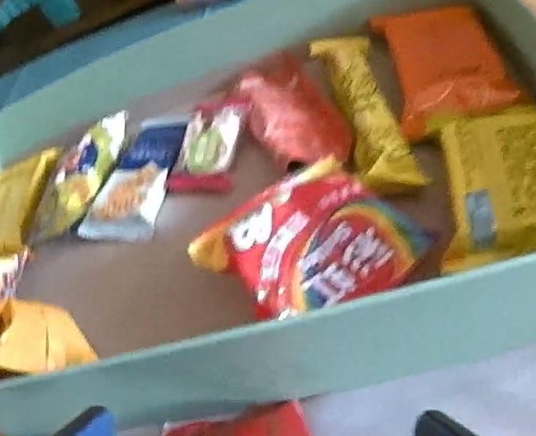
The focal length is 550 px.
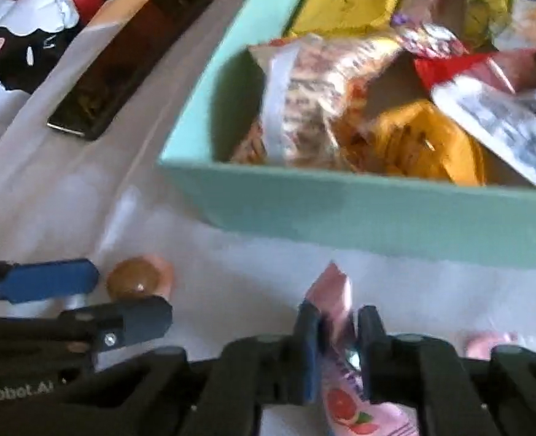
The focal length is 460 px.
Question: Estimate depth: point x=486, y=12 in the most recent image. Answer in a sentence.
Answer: The depth is 8.1 inches.

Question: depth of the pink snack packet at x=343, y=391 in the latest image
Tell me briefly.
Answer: Maybe 4.9 inches.

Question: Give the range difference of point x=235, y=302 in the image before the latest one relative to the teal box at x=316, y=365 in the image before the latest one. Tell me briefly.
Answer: Roughly 2.4 inches.

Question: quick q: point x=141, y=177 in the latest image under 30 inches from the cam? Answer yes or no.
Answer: yes

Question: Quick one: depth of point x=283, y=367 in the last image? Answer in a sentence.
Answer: The camera is 3.9 inches from point x=283, y=367 in the last image.

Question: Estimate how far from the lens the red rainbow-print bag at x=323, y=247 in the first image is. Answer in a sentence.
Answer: I'd say 9.0 inches.

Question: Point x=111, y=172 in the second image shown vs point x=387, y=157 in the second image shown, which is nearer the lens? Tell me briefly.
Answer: Point x=387, y=157 in the second image shown, it seems.

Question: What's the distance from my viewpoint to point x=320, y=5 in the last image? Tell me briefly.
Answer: Depth: 10.2 inches.

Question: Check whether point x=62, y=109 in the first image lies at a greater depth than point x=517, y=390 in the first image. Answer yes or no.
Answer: yes

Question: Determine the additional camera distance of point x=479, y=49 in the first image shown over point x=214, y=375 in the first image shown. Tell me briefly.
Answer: Something like 3.3 inches.

